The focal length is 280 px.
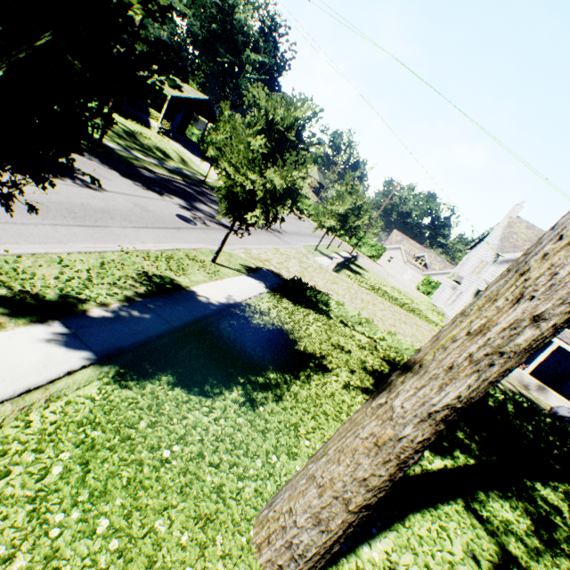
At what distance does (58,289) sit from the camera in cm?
548

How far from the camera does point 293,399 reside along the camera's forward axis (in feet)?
20.2

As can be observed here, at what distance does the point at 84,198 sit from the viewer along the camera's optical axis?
9.77m

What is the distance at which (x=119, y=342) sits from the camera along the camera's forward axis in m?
5.22

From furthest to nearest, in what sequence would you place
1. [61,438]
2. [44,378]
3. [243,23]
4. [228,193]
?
[243,23] > [228,193] > [44,378] > [61,438]

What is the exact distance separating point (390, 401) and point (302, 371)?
482 centimetres

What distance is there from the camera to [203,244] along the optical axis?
40.1 ft

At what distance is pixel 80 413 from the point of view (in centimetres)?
387

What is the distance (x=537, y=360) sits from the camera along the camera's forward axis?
67.6 ft

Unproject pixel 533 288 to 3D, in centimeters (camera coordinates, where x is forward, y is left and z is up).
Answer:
(214, -186, -2)

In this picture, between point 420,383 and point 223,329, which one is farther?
point 223,329

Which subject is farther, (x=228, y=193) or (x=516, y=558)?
(x=228, y=193)

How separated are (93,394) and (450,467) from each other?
711 cm

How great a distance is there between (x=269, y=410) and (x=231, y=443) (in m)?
1.23

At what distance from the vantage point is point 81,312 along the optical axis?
5336mm

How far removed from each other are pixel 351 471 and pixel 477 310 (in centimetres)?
190

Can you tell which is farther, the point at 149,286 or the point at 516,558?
the point at 149,286

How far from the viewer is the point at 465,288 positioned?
27188 millimetres

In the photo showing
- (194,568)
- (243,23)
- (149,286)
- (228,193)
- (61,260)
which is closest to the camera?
(194,568)

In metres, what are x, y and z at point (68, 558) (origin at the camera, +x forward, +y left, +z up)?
(2.63, 2.00, -2.52)

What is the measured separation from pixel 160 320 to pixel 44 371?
2.44 m

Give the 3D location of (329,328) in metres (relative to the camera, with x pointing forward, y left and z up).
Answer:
(10.64, -1.65, -1.61)

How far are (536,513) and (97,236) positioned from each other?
12423 mm
